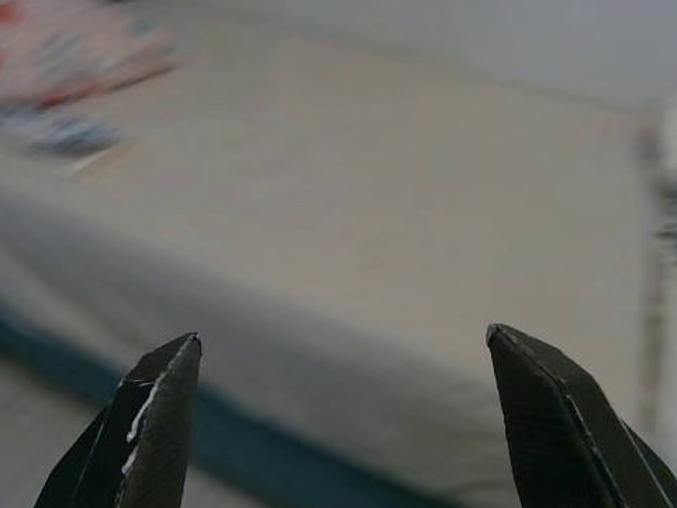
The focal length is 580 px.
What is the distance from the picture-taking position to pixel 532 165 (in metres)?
0.874

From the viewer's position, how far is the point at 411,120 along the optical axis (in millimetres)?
938

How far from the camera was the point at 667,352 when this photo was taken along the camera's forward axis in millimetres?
576

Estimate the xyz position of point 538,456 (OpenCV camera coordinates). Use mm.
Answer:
(31, 32, 92)

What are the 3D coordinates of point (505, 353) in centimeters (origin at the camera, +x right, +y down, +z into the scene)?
(3.1, 1.8, 10.8)

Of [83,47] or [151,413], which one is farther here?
[83,47]

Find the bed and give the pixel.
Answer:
[413,239]

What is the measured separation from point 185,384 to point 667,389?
1.798 feet

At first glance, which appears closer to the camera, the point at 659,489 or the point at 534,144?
the point at 659,489

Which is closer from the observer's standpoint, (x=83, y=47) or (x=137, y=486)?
(x=137, y=486)

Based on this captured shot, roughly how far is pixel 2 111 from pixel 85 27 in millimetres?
234

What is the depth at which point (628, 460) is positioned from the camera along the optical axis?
0.250 feet

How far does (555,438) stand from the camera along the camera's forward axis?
0.086 metres

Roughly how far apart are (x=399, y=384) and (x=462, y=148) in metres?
0.462

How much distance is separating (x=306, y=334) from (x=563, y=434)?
19.32 inches

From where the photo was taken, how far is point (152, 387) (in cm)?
8.7

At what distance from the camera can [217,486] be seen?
0.903 metres

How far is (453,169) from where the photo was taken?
2.742 feet
